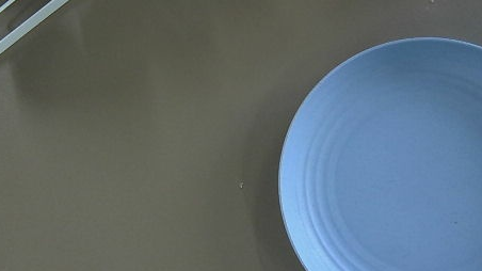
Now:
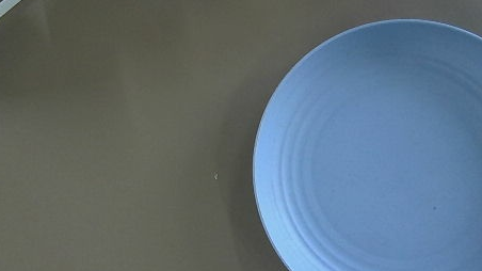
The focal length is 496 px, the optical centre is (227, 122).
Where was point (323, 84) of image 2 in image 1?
[348, 99]
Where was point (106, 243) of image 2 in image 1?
[132, 247]
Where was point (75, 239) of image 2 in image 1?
[102, 242]
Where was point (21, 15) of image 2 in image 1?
[57, 24]
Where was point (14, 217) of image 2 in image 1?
[44, 218]
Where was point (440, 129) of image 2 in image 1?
[462, 146]
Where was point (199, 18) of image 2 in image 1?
[229, 31]
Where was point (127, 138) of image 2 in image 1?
[155, 145]
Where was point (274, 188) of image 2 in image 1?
[298, 198]
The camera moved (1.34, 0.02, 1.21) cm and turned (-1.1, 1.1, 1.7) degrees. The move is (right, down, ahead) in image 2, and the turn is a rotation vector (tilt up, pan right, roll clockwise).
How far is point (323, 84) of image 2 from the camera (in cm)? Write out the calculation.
In image 1: (348, 99)
Lens distortion: small
Without the rotation = (348, 99) rotated by (1.1, -1.1, -1.7) degrees = (337, 86)
Parallax in x = 337 - 323 = 14 px
Pixels from centre = 337 - 227 = 110 px
Depth = (focal length · move right - pixels from centre · move ahead) / parallax = (496 · 1.34 - 110 · 1.21) / 14 = (664.64 - 133.1) / 14 = 531.54 / 14 = 38.0 cm
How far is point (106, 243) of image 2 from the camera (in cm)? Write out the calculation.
In image 1: (132, 247)
Lens distortion: small
Without the rotation = (132, 247) rotated by (1.1, -1.1, -1.7) degrees = (126, 240)
Parallax in x = 126 - 106 = 20 px
Pixels from centre = 126 - 227 = -101 px
Depth = (focal length · move right - pixels from centre · move ahead) / parallax = (496 · 1.34 - (-101) · 1.21) / 20 = (664.64 - (-122.21)) / 20 = 786.85 / 20 = 39.3 cm
